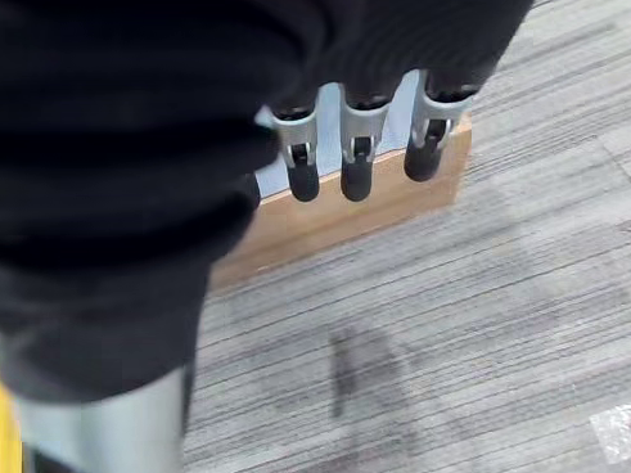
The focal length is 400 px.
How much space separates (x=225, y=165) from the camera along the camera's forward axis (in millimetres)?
65

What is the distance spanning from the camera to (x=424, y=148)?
18.1cm

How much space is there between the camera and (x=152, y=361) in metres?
0.075

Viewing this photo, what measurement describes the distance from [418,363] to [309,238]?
0.785 feet

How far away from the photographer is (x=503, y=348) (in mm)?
579

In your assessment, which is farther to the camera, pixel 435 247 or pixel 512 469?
pixel 435 247

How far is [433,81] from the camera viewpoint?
4.41 inches

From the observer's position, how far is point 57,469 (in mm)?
76

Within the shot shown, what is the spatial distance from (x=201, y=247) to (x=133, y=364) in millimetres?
26

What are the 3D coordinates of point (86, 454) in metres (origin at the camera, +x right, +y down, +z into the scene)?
(-0.044, 0.042, 0.076)

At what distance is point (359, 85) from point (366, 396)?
538mm

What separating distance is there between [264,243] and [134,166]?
551 millimetres

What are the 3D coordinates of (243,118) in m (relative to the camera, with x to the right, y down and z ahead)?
(-0.012, -0.020, 0.068)

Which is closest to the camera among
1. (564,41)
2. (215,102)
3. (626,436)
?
(215,102)

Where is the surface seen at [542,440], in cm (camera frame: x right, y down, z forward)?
(28.1, 25.3, 52.5)

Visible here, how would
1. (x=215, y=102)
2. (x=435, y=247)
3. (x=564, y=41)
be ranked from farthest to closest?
(x=564, y=41), (x=435, y=247), (x=215, y=102)

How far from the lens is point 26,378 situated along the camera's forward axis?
0.215 ft

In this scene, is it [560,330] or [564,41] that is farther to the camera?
[564,41]

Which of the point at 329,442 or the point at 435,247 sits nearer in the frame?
the point at 329,442

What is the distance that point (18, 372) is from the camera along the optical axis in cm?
6.5

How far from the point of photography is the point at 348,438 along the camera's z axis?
0.549m

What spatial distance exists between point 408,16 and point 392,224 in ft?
2.028
